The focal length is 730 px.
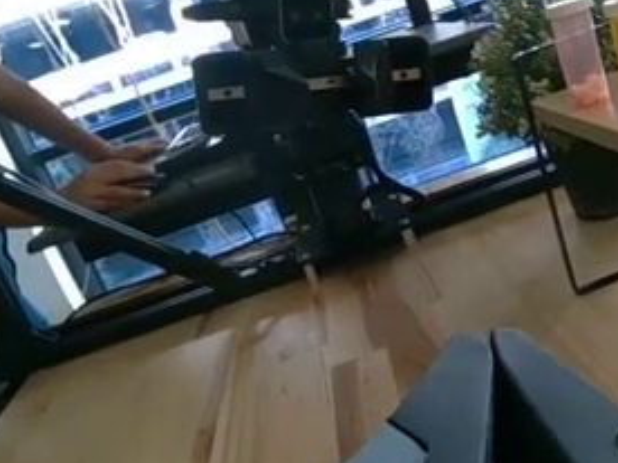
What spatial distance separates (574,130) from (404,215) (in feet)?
1.196

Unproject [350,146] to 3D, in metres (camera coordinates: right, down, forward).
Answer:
(0.045, -0.087, 0.748)

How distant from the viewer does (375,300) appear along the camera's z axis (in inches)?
25.44

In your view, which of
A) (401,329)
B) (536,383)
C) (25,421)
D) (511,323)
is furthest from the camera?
(25,421)

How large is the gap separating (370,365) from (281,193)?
10.60 inches

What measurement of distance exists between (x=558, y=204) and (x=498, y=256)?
0.375 ft

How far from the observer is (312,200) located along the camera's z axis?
2.461 feet

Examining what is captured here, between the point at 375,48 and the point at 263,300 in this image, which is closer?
the point at 375,48

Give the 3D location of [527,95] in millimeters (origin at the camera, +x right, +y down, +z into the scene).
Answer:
(173, -109, 558)

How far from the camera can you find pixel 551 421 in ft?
0.235

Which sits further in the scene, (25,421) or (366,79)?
(25,421)

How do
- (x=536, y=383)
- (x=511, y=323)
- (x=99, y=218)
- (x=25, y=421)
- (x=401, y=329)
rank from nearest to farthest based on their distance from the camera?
(x=536, y=383) → (x=511, y=323) → (x=401, y=329) → (x=25, y=421) → (x=99, y=218)

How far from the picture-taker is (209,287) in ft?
2.623

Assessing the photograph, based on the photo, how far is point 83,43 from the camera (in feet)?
8.695

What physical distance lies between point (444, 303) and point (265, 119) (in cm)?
20.5

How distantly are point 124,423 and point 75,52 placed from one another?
2.287 meters

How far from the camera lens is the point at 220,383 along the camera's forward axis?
606 mm

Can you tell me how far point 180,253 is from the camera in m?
0.777

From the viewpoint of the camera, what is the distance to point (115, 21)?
103.22 inches

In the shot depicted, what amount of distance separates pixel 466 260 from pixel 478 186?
166mm

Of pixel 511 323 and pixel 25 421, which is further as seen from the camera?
pixel 25 421

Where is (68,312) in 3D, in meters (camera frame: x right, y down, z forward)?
(-0.275, 0.094, 0.904)

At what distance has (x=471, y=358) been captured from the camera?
0.091 m
